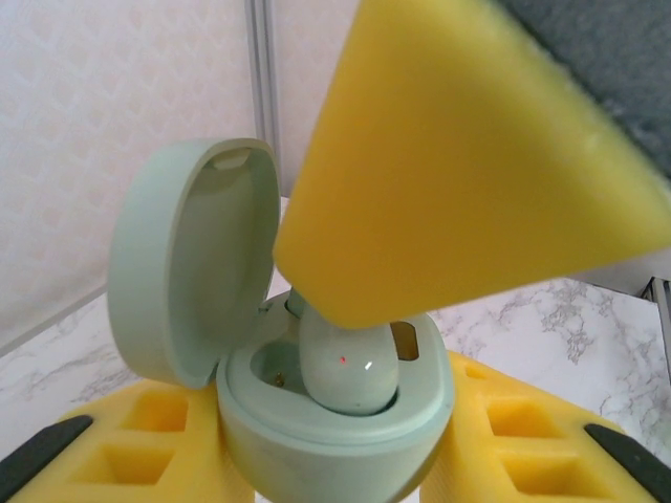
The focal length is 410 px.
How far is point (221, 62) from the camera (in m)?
0.701
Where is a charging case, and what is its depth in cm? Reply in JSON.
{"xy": [346, 445], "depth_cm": 5.2}
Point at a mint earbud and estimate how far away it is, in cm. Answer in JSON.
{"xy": [346, 367], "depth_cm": 5.6}
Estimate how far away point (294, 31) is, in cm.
73.0
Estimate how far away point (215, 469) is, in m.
0.056
